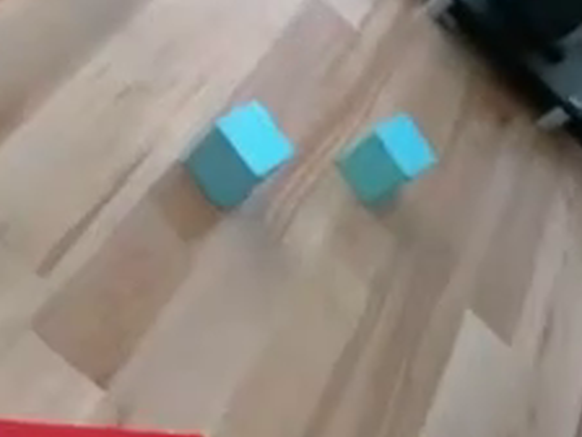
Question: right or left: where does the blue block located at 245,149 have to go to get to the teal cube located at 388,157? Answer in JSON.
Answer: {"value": "right"}

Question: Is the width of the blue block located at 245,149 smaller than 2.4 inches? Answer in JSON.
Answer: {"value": true}

